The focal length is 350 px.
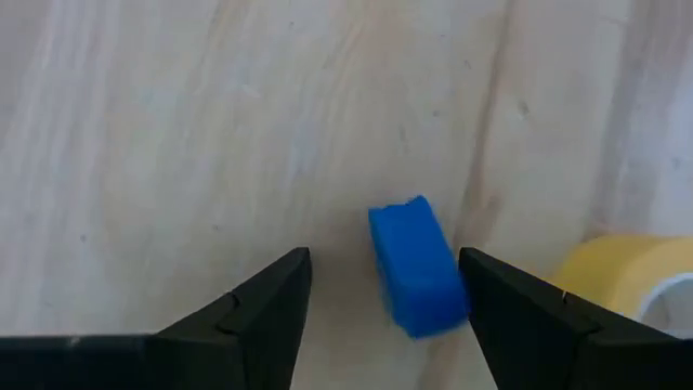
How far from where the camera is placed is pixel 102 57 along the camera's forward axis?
10.5 cm

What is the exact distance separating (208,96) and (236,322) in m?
0.075

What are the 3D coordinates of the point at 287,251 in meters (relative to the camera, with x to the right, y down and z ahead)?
(-0.019, 0.017, 0.110)

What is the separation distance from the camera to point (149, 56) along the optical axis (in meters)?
0.107

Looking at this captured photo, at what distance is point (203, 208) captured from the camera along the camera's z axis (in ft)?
0.352

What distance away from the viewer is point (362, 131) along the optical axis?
0.114 m

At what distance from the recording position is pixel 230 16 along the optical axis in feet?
0.361

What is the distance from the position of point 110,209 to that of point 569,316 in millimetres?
120

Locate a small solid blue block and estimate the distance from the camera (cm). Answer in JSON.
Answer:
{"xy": [417, 270], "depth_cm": 9.4}

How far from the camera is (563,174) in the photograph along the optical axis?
0.403 feet

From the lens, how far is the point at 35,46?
0.337ft

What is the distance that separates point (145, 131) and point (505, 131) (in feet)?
0.383

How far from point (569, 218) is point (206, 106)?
5.02 inches

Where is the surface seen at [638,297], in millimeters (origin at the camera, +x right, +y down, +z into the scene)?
(82, 28, 98)

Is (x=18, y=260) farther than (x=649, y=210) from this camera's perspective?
No

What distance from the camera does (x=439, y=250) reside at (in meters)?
0.096

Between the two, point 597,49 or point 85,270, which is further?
point 597,49
